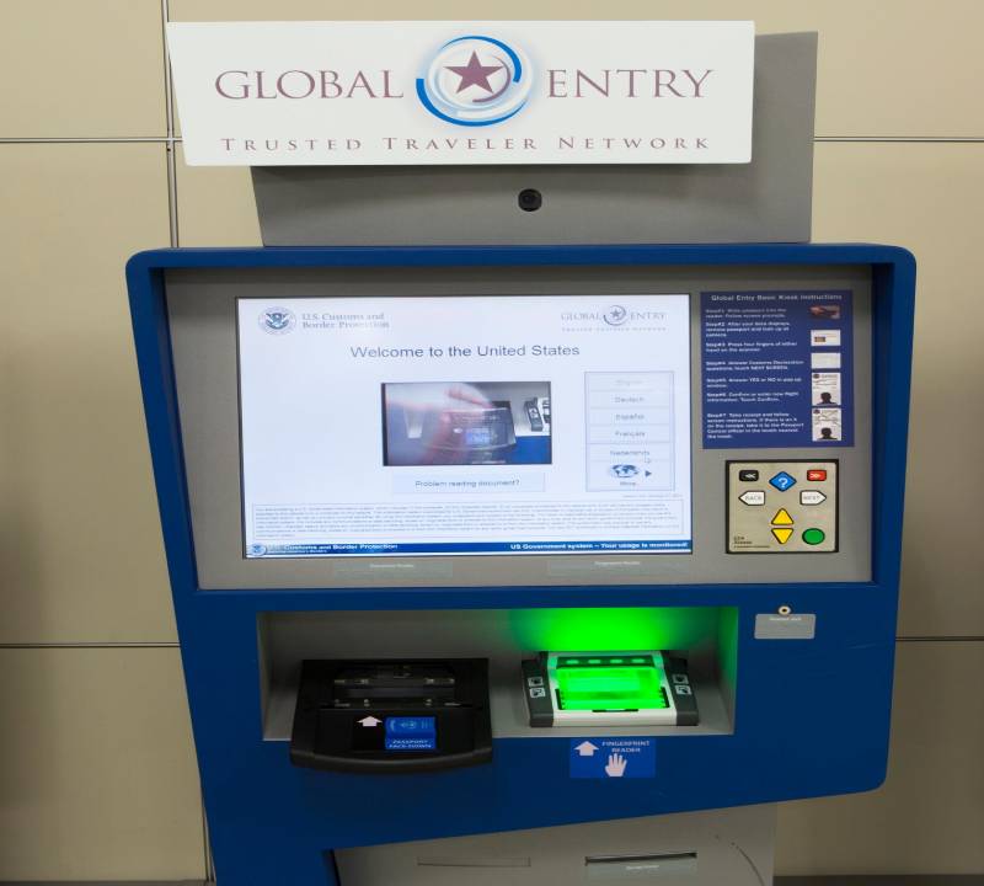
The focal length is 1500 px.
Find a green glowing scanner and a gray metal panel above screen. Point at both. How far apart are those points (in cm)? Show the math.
Green glowing scanner: at (609, 689), depth ≈ 131.4 cm
Gray metal panel above screen: at (572, 186), depth ≈ 126.9 cm
Difference in the image plane ≈ 43.6 cm
Depth difference = 131.4 - 126.9 = 4.5 cm
Total distance = sqrt(difference in the image plane^2 + depth difference^2) = sqrt(43.6^2 + 4.5^2) = 43.8 cm
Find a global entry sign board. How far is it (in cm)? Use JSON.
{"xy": [463, 95], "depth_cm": 123.0}
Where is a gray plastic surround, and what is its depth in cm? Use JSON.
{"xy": [701, 566], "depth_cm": 127.6}
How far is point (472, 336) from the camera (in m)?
1.262
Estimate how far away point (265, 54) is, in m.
1.226
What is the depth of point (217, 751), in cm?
129.2
